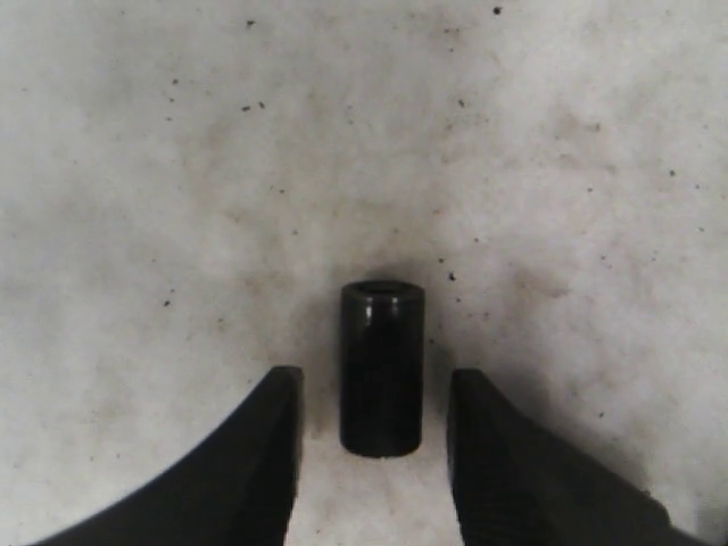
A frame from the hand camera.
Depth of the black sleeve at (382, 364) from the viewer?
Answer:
I'd say 117 mm.
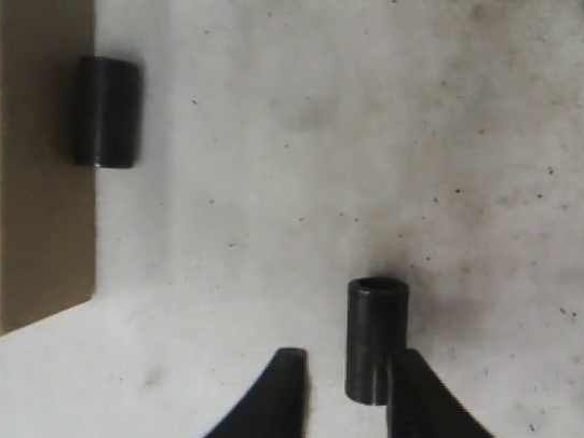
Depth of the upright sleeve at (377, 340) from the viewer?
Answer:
I'd say 153 mm.
